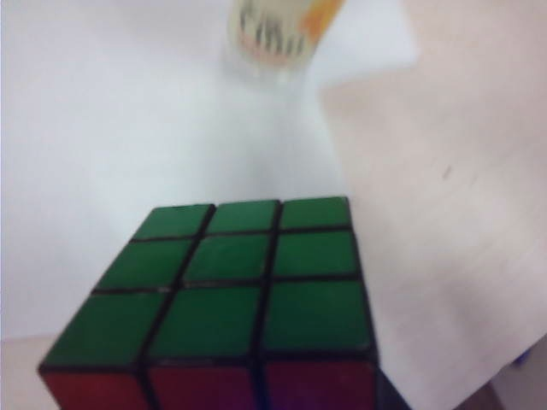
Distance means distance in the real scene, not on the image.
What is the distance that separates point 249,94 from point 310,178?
73mm

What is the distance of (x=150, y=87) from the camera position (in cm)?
25.6

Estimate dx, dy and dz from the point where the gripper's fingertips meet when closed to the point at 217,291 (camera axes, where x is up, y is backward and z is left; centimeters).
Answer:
(2.1, 2.0, 0.3)

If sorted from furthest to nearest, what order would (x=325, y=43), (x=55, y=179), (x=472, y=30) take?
(x=472, y=30) > (x=325, y=43) > (x=55, y=179)

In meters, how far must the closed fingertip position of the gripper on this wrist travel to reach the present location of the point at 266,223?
0.034

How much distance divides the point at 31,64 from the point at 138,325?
0.783 feet

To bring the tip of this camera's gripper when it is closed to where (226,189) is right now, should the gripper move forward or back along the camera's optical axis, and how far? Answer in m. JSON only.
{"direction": "forward", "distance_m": 0.163}

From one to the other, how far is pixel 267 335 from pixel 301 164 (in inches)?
8.60

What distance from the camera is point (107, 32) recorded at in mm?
256

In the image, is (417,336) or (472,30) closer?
(417,336)

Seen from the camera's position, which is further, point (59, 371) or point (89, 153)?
point (89, 153)

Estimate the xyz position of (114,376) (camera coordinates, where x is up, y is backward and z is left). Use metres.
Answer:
(-0.027, -0.062, 0.027)

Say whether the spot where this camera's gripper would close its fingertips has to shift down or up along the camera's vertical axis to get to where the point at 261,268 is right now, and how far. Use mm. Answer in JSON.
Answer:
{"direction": "up", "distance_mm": 25}

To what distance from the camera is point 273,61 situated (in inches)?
9.75

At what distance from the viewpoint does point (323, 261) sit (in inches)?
3.13

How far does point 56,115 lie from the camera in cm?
23.8

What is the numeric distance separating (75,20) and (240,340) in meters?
0.268

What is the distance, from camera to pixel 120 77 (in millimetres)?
252

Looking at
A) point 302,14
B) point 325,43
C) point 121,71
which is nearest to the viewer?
point 302,14

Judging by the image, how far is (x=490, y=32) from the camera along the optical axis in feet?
1.125

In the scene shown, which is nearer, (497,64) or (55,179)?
(55,179)

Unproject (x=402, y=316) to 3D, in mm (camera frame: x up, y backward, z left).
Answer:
(-78, -276, -86)

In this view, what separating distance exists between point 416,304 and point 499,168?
0.446ft

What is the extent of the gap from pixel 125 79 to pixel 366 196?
183 mm

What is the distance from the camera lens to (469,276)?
295 mm

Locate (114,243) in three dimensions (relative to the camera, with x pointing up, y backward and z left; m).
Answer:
(-0.022, -0.235, 0.100)

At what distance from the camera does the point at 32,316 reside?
21.7cm
